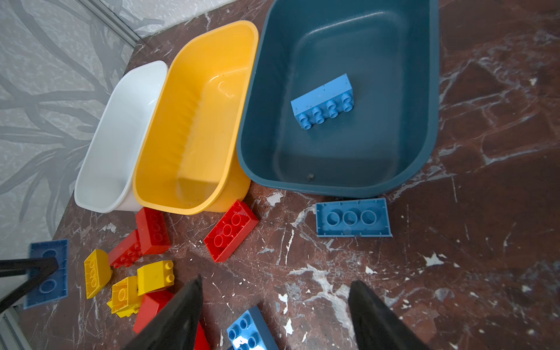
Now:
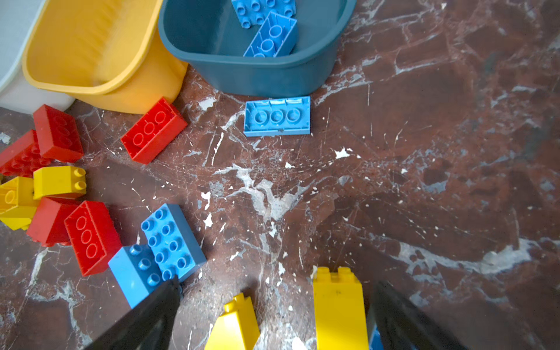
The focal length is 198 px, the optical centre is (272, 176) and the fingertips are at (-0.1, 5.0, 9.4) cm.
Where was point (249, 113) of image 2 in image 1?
[321, 214]
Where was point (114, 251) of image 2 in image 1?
out of view
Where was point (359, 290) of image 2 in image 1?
out of view
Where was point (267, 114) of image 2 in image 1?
[340, 216]
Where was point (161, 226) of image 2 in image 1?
[247, 337]
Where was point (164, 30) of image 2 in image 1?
[244, 161]
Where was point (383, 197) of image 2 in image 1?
[503, 322]
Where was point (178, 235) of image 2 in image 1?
[262, 346]
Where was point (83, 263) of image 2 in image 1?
out of view
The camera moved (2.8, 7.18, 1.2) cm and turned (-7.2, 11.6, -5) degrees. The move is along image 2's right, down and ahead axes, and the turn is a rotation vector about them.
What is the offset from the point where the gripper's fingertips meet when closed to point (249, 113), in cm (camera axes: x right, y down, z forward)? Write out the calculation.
Same point in image 1: (321, 214)
Lens distortion: small, but non-square pixels can throw off triangulation
Estimated depth ≈ 20.0 cm
Right of the camera ≈ -2.3 cm
Down from the camera ≈ -6.0 cm
From the fingertips = (right, down, depth) - fingertips = (-2.3, -6.0, 20.0) - (-0.1, 5.0, 9.4) = (-2.2, -11.0, 10.6) cm
Would the fingertips close on that exact spot? no
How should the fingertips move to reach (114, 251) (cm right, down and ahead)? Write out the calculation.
Same point in image 1: out of view, so can't triangulate
Estimated depth ≈ 19.6 cm
Right of the camera ≈ -15.7 cm
Down from the camera ≈ 7.0 cm
From the fingertips = (right, down, depth) - fingertips = (-15.7, 7.0, 19.6) - (-0.1, 5.0, 9.4) = (-15.6, 2.0, 10.2) cm
Would the fingertips close on that exact spot? no
